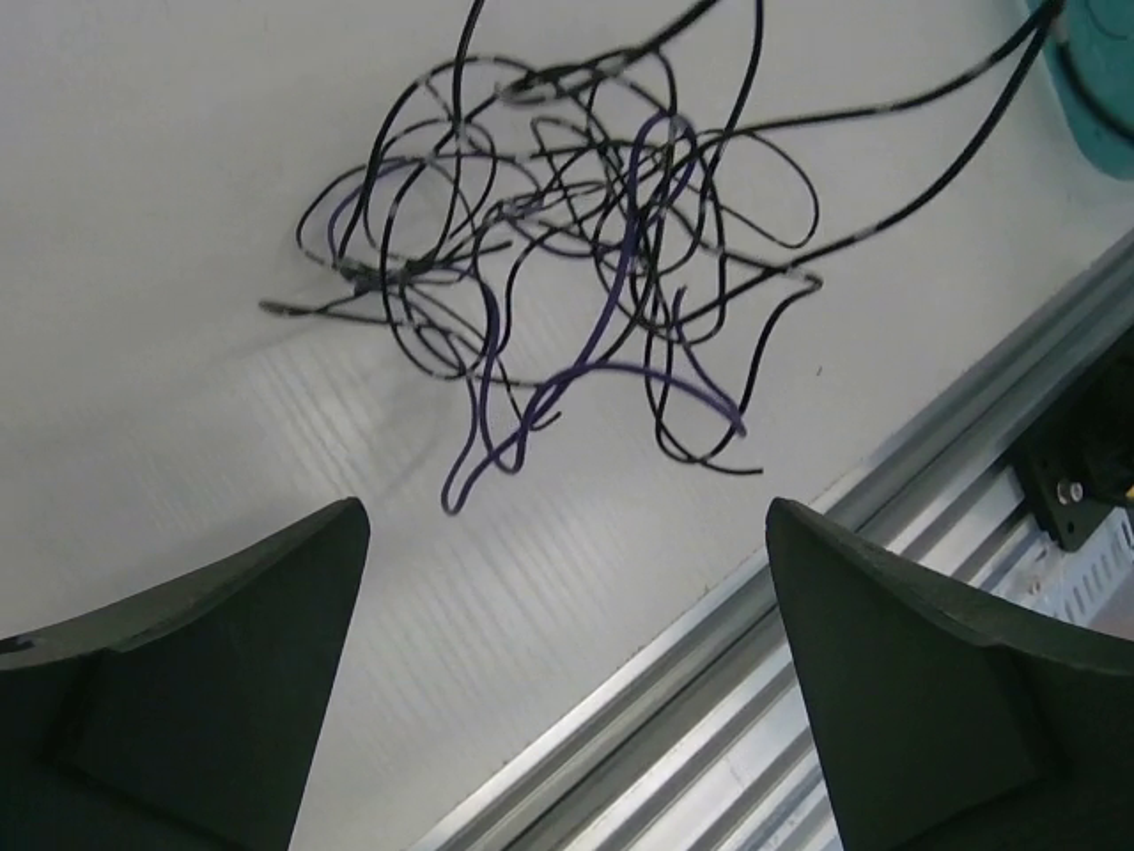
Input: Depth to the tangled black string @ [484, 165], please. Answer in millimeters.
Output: Estimated at 245 millimeters.
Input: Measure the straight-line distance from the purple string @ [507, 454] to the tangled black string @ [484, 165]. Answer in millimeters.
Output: 103 millimeters
